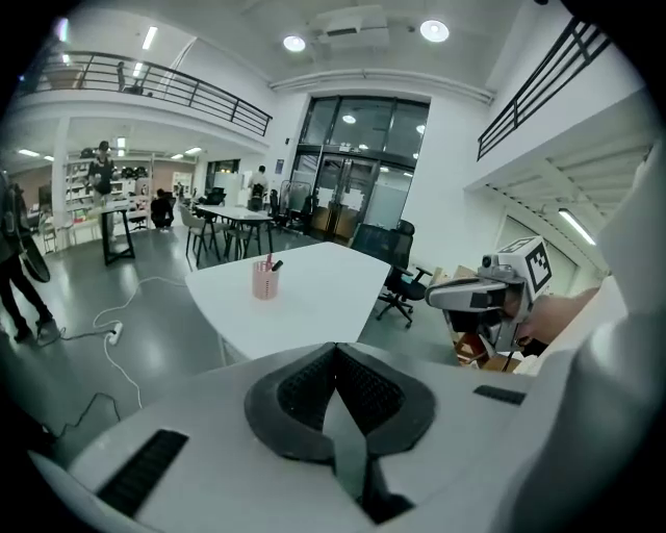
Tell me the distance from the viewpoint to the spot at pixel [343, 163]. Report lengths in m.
about 3.881 m

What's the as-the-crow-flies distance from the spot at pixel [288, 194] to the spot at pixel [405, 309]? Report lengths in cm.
about 424.2 cm

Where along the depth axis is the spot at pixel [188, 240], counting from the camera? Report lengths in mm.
about 1858 mm

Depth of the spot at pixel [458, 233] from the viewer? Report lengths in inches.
about 118.1 in

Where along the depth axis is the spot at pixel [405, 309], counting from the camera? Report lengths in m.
about 2.106 m

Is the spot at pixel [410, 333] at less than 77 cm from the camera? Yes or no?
no

